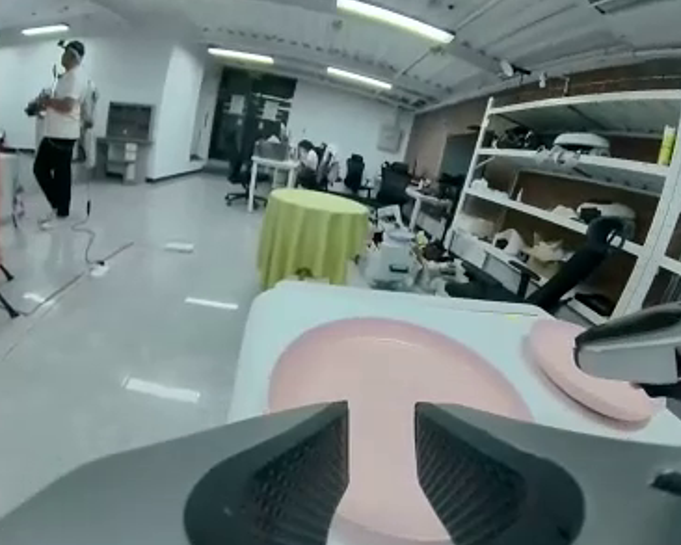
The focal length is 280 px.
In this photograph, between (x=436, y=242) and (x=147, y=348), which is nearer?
(x=147, y=348)

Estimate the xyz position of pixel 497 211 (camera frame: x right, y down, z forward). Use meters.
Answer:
(1.856, -0.734, 2.963)

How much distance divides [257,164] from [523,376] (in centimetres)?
407.5

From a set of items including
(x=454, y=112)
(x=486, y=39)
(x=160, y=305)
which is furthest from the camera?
(x=454, y=112)

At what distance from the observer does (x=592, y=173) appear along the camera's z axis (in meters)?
1.523

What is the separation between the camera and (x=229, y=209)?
3.856 m

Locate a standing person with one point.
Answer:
(66, 127)

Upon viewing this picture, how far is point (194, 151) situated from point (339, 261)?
231.39 inches

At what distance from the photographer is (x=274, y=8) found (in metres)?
3.021

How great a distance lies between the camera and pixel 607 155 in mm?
1314

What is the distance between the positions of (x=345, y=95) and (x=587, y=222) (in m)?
5.187

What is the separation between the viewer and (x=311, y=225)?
4.840ft

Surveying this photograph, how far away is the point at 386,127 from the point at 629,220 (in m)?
4.934

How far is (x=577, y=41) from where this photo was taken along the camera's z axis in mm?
1680

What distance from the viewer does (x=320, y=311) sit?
0.404 m

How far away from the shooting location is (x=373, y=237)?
8.348ft

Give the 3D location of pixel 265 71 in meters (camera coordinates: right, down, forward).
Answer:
(-1.632, -3.974, 4.897)

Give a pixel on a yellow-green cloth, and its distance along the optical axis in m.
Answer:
(315, 235), 1.491 m

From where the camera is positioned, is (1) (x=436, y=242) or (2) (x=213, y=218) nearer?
(1) (x=436, y=242)
